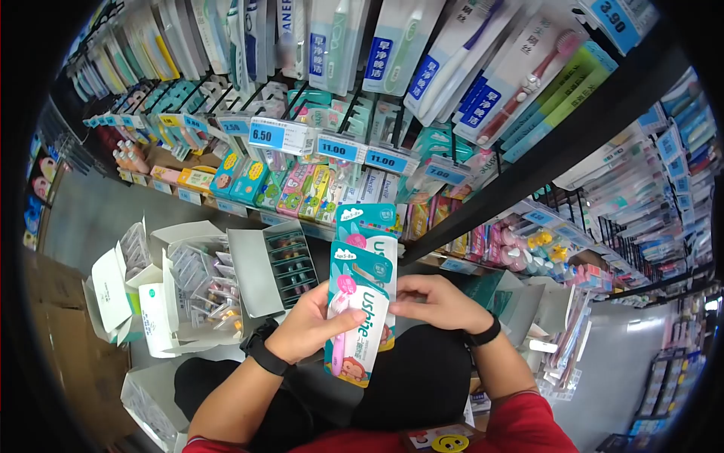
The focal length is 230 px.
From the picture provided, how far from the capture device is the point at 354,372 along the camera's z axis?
28.8 cm

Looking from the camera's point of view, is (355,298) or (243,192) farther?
(243,192)

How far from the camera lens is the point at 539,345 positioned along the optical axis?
15.00 inches

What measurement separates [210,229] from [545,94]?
23.26 inches

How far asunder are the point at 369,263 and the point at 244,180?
44.9 cm

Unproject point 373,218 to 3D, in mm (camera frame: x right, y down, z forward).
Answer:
(-5, -13, 280)

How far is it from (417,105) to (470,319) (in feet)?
0.95

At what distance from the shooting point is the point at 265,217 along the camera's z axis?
0.54m

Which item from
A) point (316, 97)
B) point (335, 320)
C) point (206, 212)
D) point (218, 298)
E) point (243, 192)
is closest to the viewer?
point (335, 320)

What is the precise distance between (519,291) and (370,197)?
457 mm

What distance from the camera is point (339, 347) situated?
27.3 cm

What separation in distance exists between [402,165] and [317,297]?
7.74 inches

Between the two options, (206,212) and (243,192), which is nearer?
(243,192)

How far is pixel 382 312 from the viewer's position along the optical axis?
0.24 m

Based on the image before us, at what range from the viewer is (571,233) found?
1.094 ft

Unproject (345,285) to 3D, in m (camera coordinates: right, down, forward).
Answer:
(-0.036, 0.064, 0.255)

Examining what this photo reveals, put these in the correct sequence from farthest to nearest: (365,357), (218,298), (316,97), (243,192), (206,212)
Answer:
(206,212) > (243,192) > (218,298) > (316,97) > (365,357)

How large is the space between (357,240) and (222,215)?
0.60 meters

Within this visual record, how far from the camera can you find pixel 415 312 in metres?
0.28

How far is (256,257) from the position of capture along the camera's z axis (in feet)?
1.28

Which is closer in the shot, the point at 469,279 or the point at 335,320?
the point at 335,320

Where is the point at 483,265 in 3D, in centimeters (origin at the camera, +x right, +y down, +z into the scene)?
(30.4, 10.4, 61.3)

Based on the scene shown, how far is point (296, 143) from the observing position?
263 mm
